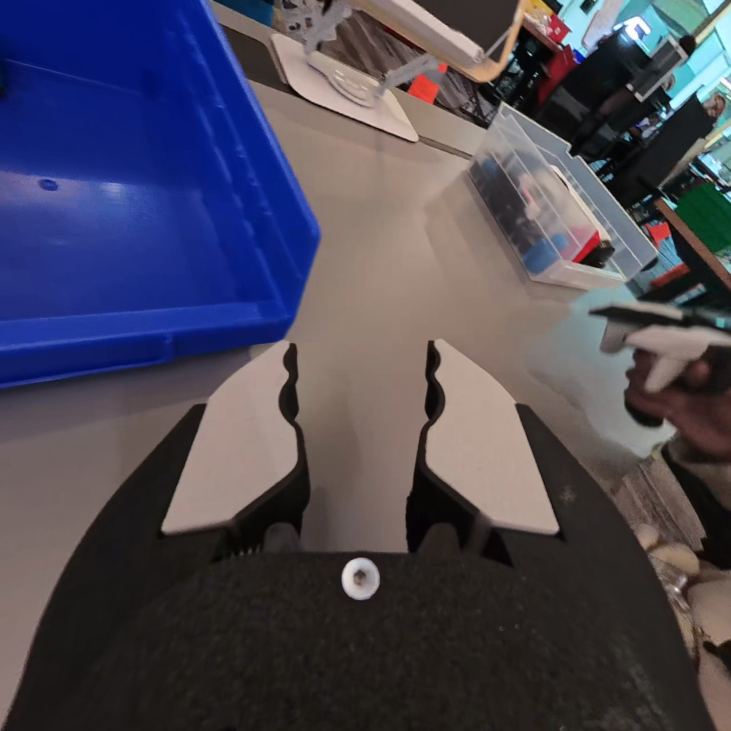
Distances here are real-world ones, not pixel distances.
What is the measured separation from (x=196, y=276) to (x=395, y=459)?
0.194m

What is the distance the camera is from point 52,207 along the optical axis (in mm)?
194

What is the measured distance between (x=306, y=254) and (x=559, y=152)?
2.279 feet

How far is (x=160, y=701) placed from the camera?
1.49 inches

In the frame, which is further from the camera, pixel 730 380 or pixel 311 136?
pixel 311 136

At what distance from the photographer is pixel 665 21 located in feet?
14.264

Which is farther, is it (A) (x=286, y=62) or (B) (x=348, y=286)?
(A) (x=286, y=62)

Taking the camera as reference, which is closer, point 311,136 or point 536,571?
point 536,571

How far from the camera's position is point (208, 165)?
9.18 inches

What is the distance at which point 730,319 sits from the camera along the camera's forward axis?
30.4 cm

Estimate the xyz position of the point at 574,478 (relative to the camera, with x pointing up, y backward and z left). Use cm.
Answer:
(-2.6, -6.9, -4.7)

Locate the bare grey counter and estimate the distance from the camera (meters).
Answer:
(375, 237), 0.343 meters

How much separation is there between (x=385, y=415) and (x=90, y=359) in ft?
0.581

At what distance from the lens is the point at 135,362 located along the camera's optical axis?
6.01 inches

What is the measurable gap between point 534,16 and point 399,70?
9.643ft

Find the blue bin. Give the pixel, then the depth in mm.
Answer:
[118,177], 226 mm

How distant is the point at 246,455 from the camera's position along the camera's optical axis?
7.5 cm

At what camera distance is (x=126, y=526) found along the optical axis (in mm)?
60

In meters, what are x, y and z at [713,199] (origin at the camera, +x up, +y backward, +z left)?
(0.682, -1.262, -1.431)
